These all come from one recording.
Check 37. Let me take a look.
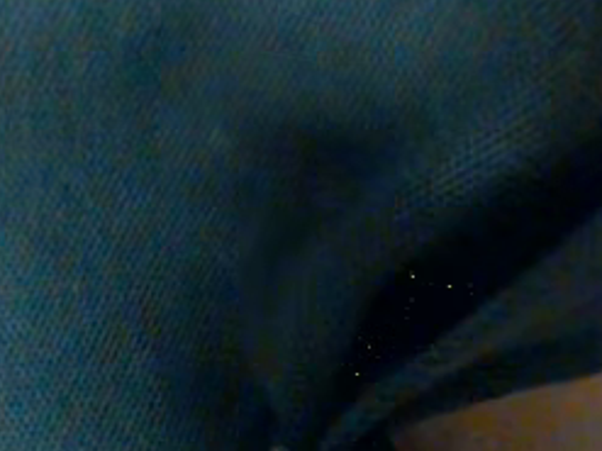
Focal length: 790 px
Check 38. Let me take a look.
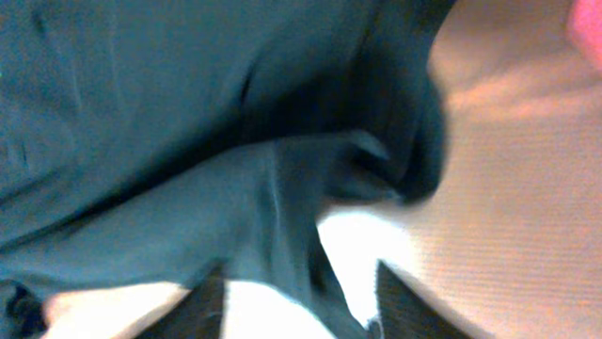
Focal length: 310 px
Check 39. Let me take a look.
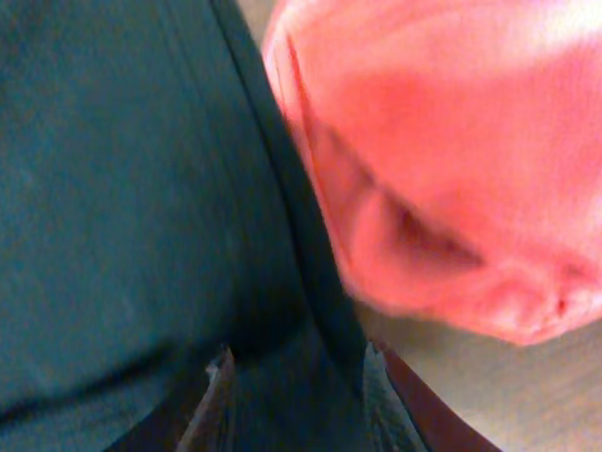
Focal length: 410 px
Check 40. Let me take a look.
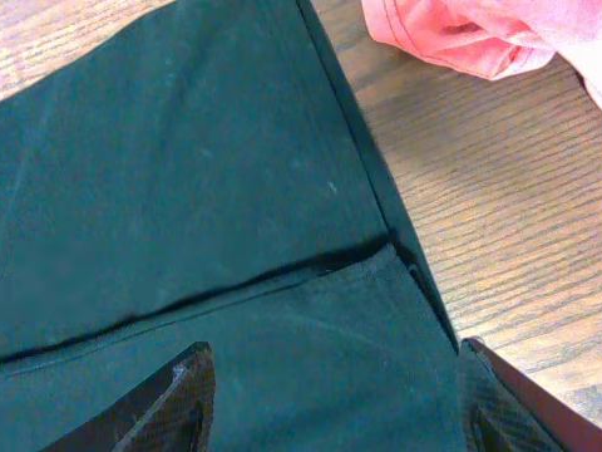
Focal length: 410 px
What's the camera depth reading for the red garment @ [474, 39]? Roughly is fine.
20 cm.

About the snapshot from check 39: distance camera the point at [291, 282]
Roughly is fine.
13 cm.

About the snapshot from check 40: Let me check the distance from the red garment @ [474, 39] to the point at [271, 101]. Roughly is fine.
11 cm.

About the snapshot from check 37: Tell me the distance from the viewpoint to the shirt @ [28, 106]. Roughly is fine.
12 cm.

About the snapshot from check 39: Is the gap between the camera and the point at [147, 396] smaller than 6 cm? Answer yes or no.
No.

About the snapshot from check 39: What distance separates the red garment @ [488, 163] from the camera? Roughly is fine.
10 cm.

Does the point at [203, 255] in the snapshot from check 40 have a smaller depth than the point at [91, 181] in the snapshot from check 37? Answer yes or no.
No.

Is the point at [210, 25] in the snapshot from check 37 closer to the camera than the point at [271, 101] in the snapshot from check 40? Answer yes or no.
Yes.

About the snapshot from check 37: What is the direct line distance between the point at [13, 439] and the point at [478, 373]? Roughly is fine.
7 cm.

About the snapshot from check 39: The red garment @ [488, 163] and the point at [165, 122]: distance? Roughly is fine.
10 cm.

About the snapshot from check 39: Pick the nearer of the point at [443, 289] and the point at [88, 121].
The point at [443, 289].

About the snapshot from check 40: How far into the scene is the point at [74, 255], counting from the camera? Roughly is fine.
27 cm.

